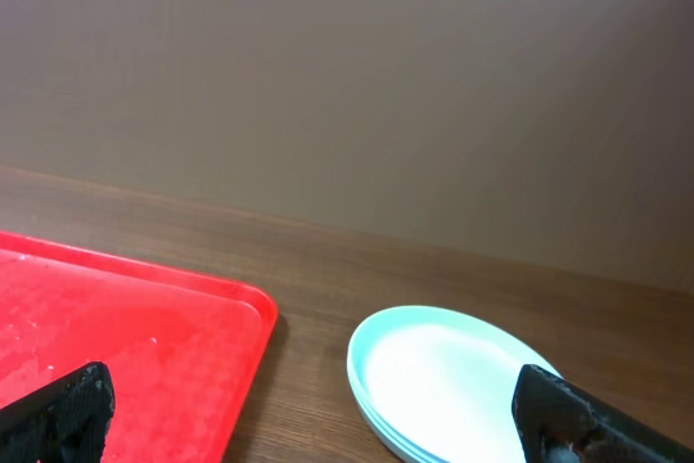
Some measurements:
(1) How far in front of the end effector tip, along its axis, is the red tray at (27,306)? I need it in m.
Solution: 0.236 m
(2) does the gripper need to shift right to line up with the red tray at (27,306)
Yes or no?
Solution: No
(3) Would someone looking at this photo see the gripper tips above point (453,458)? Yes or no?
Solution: Yes
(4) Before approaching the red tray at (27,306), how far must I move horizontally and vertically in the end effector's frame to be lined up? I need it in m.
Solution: 0.259 m left, 0.146 m down
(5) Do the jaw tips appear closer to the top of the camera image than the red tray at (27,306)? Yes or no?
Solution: No
